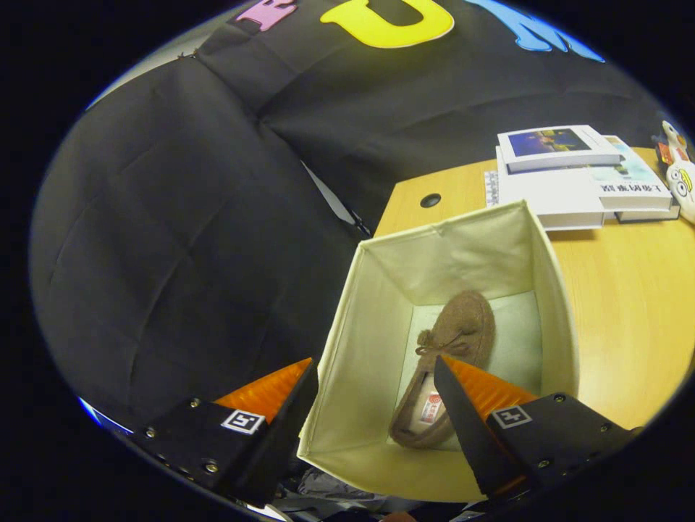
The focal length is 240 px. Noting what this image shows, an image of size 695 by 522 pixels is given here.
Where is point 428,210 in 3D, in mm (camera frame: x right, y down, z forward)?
(188, -138, 523)

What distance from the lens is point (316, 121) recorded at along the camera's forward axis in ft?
2.19

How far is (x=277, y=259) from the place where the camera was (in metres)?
0.80

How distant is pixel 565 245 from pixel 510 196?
0.12m

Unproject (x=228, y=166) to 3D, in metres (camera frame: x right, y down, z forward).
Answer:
(-0.404, -0.359, 0.661)

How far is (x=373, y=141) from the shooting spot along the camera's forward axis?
2.197ft

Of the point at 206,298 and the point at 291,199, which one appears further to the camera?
the point at 291,199

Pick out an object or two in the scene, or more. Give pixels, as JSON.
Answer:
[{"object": "white soft toy", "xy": [691, 192]}, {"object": "wooden bench", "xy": [630, 304]}]

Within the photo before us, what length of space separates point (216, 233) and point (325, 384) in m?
0.64

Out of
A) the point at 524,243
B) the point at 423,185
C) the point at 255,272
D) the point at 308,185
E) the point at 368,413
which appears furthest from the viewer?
the point at 308,185

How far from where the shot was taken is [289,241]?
2.721 ft

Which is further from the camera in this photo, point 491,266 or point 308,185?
point 308,185

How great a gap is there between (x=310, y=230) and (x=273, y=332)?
44.6 cm

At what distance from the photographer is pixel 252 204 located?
2.401 feet

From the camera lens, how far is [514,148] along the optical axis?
315 mm

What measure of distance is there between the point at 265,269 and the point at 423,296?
58.8 cm

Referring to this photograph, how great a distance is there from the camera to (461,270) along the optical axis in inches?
10.15

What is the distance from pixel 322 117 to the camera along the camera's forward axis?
0.65 meters
